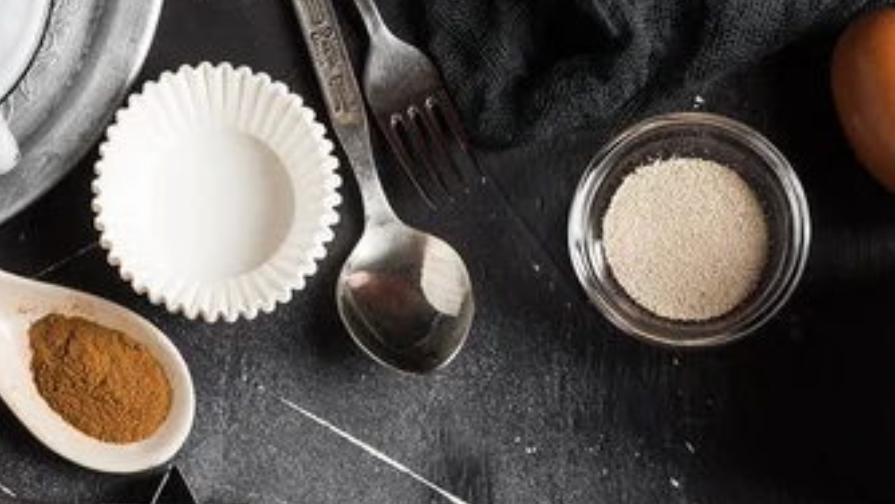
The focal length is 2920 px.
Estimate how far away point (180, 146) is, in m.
0.749
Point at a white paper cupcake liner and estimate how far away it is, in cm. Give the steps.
Location: (215, 191)
Opposite edges: (199, 68), (231, 320)
Size in pixels = √((231 - 199)² + (320 - 68)²) = 254 px
Physical size ≈ 6.5 cm
Distance from the camera = focal length × physical size / size in pixels = 2920 × 6.5 / 254 = 74.7 cm
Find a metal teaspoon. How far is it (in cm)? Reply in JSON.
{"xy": [392, 256], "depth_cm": 75.7}
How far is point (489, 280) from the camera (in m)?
0.770
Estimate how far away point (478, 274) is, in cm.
76.9
